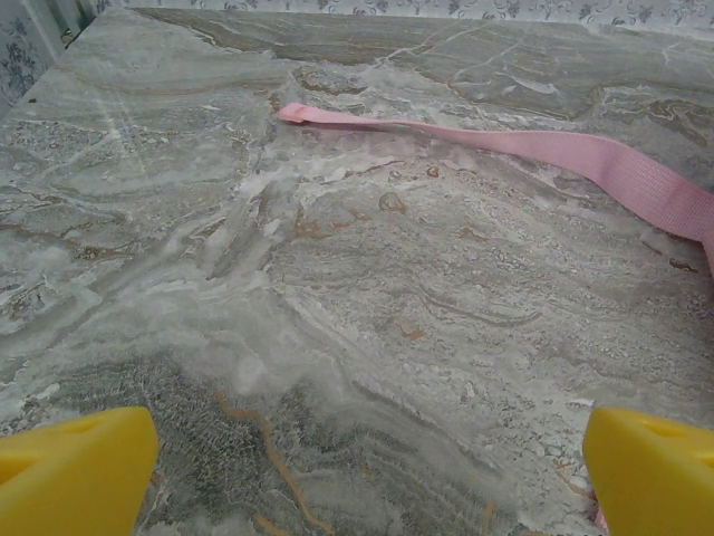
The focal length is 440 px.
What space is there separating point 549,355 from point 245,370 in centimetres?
11.9

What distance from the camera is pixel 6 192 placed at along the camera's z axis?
225 millimetres

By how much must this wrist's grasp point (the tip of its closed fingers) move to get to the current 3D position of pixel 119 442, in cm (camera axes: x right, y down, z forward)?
(-4.7, -0.2, -1.1)

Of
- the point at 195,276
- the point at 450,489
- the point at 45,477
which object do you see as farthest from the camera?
the point at 195,276

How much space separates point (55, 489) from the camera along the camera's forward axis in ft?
0.22

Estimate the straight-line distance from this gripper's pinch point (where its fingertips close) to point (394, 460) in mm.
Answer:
63

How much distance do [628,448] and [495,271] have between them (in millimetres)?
123

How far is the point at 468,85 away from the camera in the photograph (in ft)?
0.97

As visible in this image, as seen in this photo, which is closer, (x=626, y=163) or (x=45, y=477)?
(x=45, y=477)

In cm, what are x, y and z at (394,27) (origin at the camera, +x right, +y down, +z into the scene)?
(2.5, -19.3, 34.7)

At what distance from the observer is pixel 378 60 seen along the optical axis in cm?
31.4

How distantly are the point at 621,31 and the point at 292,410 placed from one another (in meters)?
0.39

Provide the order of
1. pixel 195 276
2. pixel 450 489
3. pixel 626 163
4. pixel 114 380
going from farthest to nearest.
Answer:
1. pixel 626 163
2. pixel 195 276
3. pixel 114 380
4. pixel 450 489

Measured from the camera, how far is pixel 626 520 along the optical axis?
8.0cm

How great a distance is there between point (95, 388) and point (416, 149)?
7.66 inches

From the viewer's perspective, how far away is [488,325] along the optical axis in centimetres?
18.0

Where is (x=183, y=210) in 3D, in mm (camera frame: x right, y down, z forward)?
(-90, -29, 218)

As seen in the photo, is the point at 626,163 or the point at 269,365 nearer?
the point at 269,365

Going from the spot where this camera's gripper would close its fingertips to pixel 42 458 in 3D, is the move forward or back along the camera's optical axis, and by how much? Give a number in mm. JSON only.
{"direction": "back", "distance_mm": 23}

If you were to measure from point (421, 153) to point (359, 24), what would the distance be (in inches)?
6.74

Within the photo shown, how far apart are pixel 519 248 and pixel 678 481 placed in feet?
0.49

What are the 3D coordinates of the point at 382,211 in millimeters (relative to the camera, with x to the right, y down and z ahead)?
(10, -29, 220)

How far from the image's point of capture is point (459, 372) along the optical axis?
167 millimetres

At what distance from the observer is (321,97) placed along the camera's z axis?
0.28 m

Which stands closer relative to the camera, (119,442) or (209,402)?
(119,442)

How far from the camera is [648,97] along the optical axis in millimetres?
291

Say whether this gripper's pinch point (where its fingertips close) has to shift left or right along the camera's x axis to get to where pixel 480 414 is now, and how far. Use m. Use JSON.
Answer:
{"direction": "right", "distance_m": 0.041}
